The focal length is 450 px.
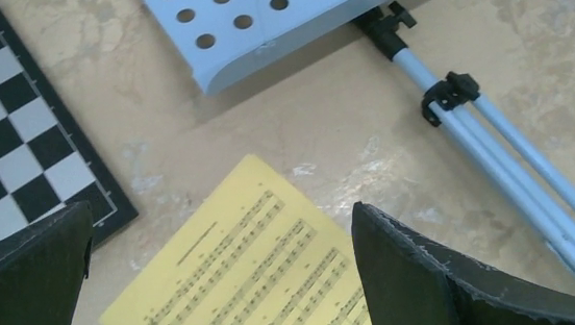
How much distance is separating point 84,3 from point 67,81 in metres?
0.100

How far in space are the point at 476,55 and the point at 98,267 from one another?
46.5cm

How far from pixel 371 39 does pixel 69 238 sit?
0.427 m

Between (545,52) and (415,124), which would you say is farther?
(545,52)

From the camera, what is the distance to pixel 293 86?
486 millimetres

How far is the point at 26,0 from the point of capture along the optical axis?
47.3 cm

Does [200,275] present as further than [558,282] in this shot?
No

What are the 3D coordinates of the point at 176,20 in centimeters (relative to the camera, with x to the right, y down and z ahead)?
(-11.5, -14.7, 44.6)

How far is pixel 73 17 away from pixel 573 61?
22.69 inches

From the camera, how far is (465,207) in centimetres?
47.3

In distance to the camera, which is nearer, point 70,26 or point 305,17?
point 305,17

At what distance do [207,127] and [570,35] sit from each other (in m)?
0.442

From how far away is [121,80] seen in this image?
1.514 feet

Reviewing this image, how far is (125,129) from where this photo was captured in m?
0.447

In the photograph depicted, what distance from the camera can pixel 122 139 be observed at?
444 mm

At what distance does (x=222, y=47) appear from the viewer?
0.423 metres

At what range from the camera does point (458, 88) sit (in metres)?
0.437

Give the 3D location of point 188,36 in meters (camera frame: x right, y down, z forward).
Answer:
(-0.100, -0.126, 0.435)

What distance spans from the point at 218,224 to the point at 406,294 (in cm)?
34.3

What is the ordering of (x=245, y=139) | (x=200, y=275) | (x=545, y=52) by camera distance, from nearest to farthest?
(x=200, y=275) → (x=245, y=139) → (x=545, y=52)

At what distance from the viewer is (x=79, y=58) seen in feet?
1.514

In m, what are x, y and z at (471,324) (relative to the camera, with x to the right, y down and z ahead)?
(0.030, 0.026, 0.078)

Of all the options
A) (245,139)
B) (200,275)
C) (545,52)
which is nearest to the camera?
(200,275)
